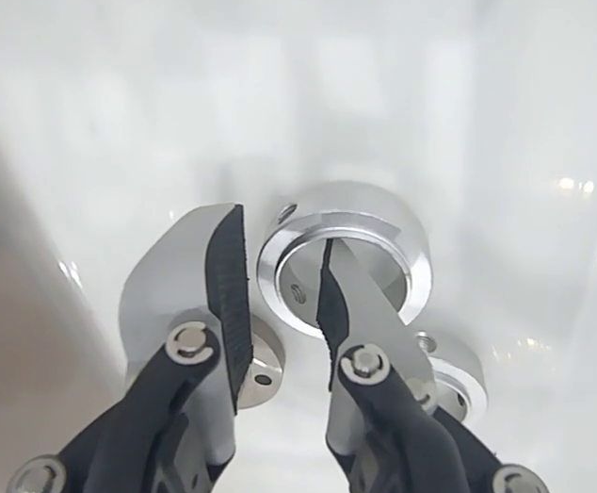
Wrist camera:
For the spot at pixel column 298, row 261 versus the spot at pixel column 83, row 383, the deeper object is the spot at pixel column 83, row 383.
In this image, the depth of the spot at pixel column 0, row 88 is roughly 0.120 metres.
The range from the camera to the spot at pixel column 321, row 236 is 0.121 metres.
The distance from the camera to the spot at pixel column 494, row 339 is 0.152 metres.
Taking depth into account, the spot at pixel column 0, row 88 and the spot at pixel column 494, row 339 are 0.170 metres apart.
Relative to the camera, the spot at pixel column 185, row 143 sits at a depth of 0.124 metres.
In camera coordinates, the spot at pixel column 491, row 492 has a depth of 0.071 metres.
